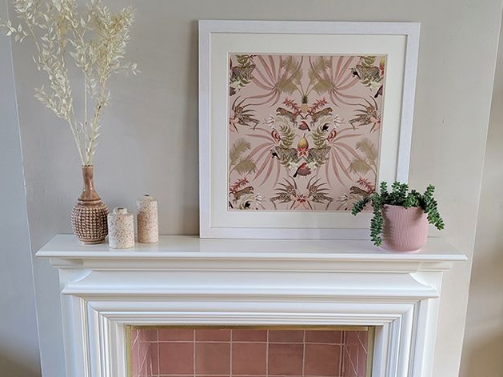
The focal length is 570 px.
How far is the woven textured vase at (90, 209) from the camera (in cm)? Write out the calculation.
Endpoints: (91, 165), (89, 244)
True size ≈ 24.0 cm
Size in the image = √((91 - 89)² + (244 - 165)²) = 79 px
Distance from the camera = focal length · true size / size in the image = 570 · 24.0 / 79 = 173.2 cm
